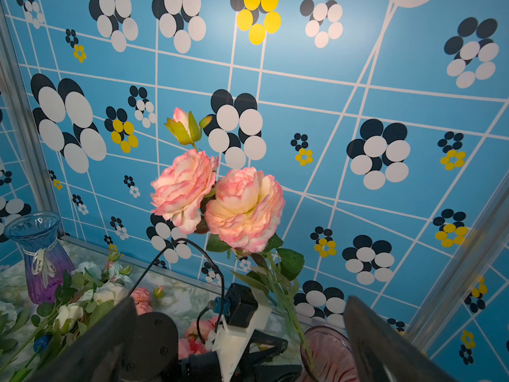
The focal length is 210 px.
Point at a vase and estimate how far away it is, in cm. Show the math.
Position in the image: (32, 229)
Endpoints: (27, 214), (56, 286)
Apparent size = √((56 − 27)² + (286 − 214)²) = 78 px
Real size ≈ 18.1 cm
Depth = focal length × real size / apparent size = 210 × 18.1 / 78 = 48.7 cm
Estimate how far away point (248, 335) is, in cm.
24.4
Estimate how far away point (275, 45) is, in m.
0.42
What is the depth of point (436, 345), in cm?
51.2
